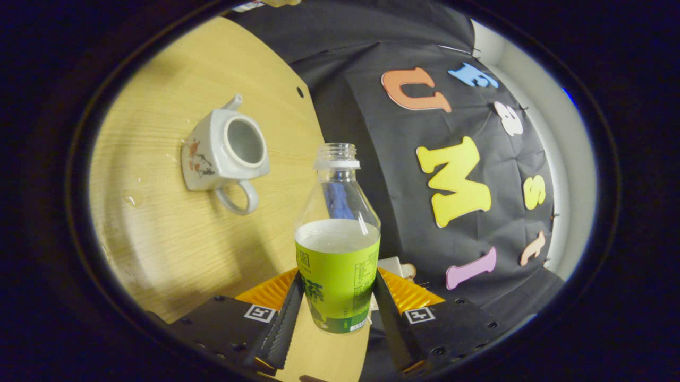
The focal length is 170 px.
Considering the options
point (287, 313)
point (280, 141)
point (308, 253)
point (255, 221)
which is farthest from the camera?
point (280, 141)

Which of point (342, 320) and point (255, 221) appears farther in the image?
point (255, 221)

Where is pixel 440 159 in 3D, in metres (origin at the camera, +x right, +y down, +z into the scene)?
(0.408, -0.167, 0.611)

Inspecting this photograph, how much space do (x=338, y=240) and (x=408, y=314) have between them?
0.067 meters

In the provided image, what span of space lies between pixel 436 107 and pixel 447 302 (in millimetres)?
863

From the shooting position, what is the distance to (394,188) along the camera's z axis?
0.632 m

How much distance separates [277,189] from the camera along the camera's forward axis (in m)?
0.276

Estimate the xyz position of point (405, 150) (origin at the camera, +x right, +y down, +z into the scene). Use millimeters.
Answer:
(256, -206, 632)

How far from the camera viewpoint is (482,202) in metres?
0.569

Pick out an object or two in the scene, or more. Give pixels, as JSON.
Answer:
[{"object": "white teapot", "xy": [223, 154]}, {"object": "water bottle", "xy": [338, 249]}, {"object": "wooden table", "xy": [159, 249]}]

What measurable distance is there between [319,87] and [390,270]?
3.097ft

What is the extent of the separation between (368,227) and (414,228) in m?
0.580

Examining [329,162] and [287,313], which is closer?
[287,313]

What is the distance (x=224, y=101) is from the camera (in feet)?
0.556

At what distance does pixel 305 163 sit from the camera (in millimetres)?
437

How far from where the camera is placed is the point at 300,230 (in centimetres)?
11.0

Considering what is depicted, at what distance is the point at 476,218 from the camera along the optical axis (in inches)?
22.40

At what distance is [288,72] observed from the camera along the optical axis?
1.586 feet
